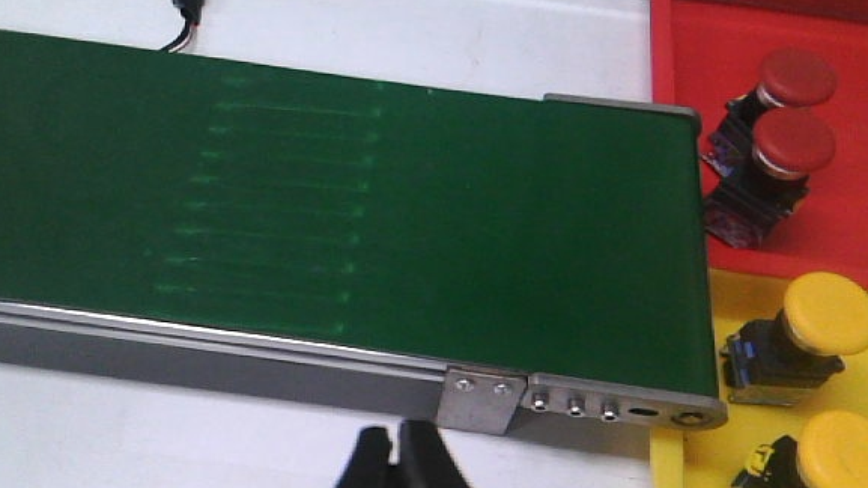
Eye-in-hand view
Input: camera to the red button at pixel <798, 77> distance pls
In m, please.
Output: 0.375 meters
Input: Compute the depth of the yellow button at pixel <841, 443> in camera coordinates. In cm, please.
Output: 28.3 centimeters
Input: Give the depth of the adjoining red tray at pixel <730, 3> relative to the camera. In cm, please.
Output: 51.3 centimeters
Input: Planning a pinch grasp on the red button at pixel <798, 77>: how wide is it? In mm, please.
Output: 37 millimeters
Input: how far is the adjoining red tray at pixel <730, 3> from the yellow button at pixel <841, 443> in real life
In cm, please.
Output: 34.6 centimeters
